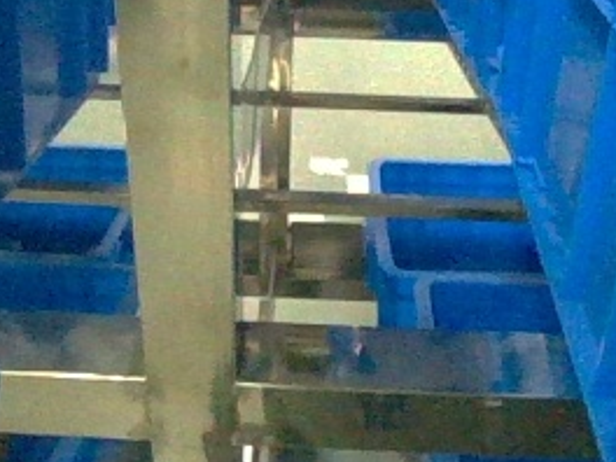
Measured from the camera, is the point at column 563, row 120 farther than the point at column 565, row 332? -> yep
How much further from the lens than the point at column 173, row 187 is the point at column 430, row 281? Measure in mm. Leave out the unit. -> 576
Along the viewing direction, how far away is the point at column 582, row 365? Measure in mm. Leave out the unit. -> 362
Could you work out the distance between the point at column 563, row 120 and the point at column 173, row 187? Measure in mm. Leave out the unit. -> 201
In three-dimensional space, how far apart are the point at column 152, row 316 and the point at column 430, row 281? Measure in mm. Leave out the unit. -> 569
